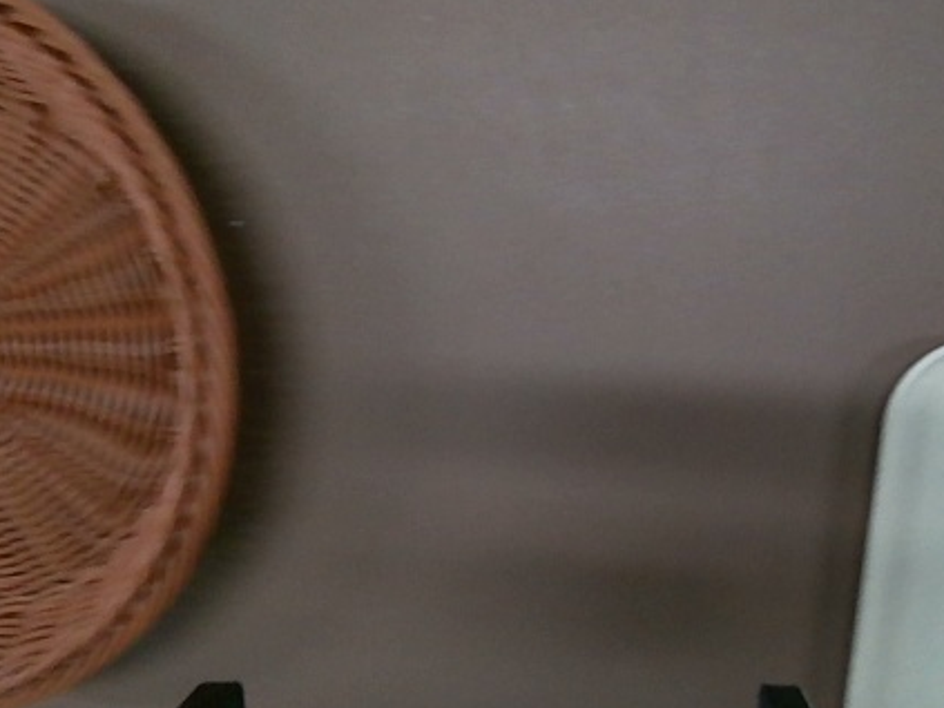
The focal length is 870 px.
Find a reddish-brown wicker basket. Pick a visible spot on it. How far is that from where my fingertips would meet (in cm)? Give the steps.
Where the fingertips would meet: pixel (508, 695), depth ~ 16.3 cm
Reddish-brown wicker basket: pixel (43, 340), depth ~ 35.0 cm
Forward = object depth - fingertip depth = 35.0 - 16.3 = 18.7 cm
Right of the fingertips ~ -20.3 cm
Down from the fingertips ~ -8.4 cm
Total distance = sqrt(forward**2 + right**2 + down**2) = sqrt(18.7**2 + (-20.3)**2 + (-8.4)**2) = 28.9 cm
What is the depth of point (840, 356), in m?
0.33
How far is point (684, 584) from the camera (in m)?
0.35
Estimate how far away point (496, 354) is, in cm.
34.2
